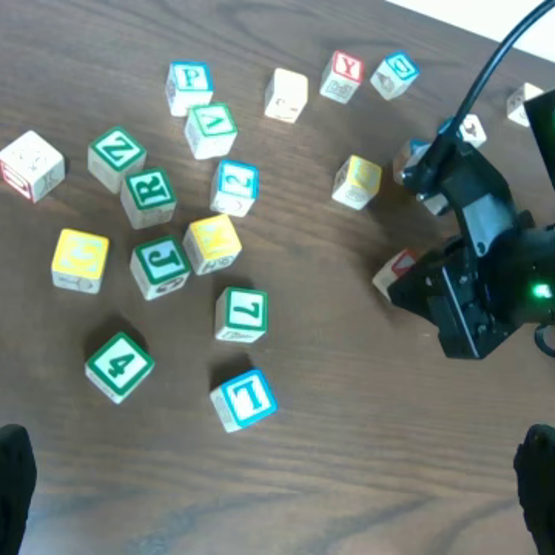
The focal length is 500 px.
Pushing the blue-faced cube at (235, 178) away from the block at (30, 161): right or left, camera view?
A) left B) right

B

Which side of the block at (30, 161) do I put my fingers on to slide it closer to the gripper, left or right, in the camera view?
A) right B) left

B

